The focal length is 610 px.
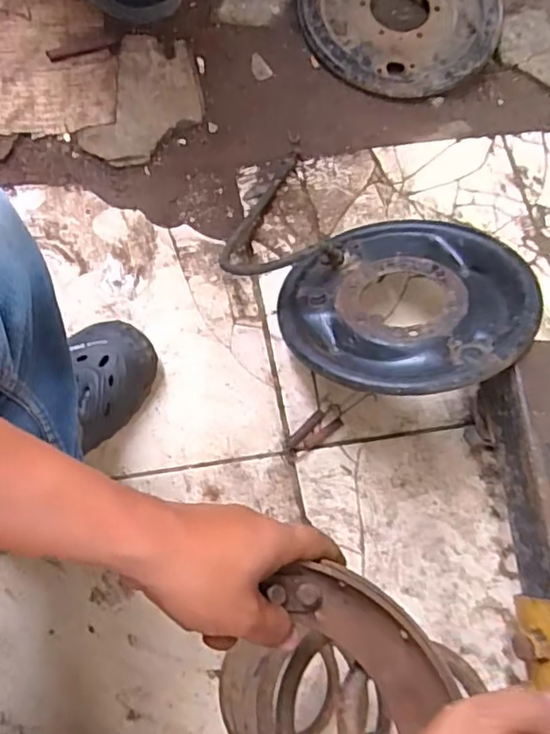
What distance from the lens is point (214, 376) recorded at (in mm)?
743

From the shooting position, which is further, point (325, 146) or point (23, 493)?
point (325, 146)

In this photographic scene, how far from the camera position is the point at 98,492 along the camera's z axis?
29.7 centimetres

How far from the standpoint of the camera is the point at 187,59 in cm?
85.2

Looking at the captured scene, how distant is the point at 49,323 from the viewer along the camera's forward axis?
1.435ft

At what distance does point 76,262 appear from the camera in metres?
0.75

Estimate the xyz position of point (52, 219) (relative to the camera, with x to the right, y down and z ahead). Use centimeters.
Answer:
(-29.3, -19.4, 75.8)

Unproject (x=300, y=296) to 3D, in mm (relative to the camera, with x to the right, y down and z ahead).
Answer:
(27, -87, 737)

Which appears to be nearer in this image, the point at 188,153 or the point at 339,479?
the point at 339,479

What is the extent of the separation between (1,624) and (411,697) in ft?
1.46

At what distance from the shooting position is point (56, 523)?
0.28 m

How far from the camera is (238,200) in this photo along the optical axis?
2.704 feet

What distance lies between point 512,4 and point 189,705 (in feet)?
3.45

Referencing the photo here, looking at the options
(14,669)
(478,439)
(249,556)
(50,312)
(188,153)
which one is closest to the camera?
(249,556)

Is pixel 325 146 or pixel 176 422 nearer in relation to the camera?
pixel 176 422

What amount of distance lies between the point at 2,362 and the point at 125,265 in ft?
1.49

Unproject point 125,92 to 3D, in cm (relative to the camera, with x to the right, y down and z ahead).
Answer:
(-20.5, -37.9, 79.1)

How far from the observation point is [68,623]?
64.7cm

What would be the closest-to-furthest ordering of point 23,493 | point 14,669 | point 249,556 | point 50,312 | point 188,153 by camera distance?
point 23,493, point 249,556, point 50,312, point 14,669, point 188,153

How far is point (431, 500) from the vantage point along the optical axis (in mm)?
749

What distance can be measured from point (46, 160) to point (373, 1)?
55.9 cm

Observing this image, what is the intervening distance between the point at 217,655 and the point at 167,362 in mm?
322

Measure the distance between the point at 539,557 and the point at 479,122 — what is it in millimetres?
605
